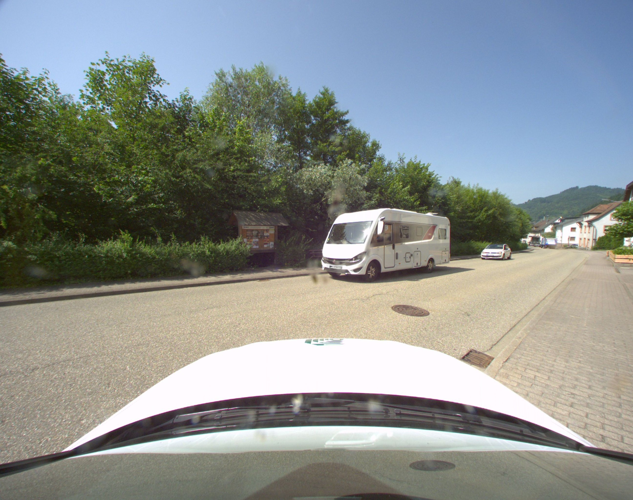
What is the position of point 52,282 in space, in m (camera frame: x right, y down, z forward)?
(-7.41, 0.92, 6.54)

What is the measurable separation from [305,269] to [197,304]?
622cm

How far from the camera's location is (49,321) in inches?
158

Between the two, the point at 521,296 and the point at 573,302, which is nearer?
the point at 573,302

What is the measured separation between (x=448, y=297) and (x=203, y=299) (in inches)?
251

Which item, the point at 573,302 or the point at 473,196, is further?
the point at 473,196

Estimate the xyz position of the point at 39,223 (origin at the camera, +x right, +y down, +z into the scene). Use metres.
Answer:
(-7.85, -0.68, 6.61)

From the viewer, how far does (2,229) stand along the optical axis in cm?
722

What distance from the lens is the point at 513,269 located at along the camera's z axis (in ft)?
45.0

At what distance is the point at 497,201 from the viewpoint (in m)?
35.5

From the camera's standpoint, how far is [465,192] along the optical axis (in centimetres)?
3600

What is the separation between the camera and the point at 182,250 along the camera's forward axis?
8556mm

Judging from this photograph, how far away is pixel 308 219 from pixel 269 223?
20.5 ft

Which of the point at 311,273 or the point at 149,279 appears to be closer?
the point at 149,279

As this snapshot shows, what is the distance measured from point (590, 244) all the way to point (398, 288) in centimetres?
8162

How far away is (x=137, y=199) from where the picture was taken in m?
8.67

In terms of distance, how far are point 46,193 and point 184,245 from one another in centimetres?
386

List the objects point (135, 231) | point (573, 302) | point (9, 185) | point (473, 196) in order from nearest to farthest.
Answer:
point (573, 302), point (9, 185), point (135, 231), point (473, 196)

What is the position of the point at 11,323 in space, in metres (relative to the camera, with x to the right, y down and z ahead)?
(-5.18, 1.23, 3.96)

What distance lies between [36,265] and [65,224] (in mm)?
2751

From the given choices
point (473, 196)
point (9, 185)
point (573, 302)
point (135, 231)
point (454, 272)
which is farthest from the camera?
point (473, 196)

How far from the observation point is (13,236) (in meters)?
7.21

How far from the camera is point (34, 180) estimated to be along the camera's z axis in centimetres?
670
